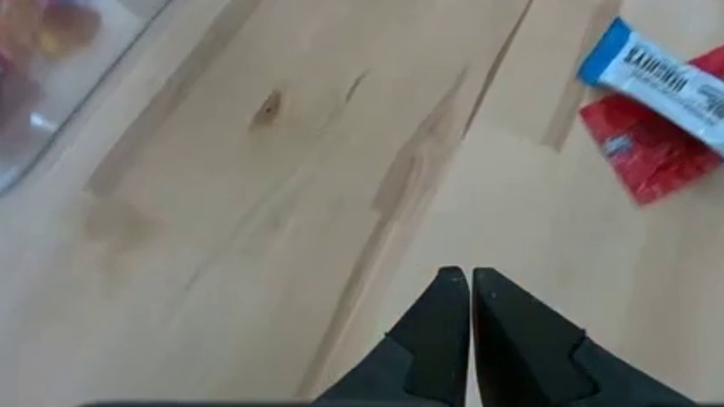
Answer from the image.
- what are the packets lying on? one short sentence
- They're lying on a light-coloured surface with visible grain and a knot.
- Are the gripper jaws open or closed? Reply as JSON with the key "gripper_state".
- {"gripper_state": "closed"}
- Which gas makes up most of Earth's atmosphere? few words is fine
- Nitrogen, about 78%
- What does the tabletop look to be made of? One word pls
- Wood
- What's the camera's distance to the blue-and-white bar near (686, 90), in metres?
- 0.230 m.
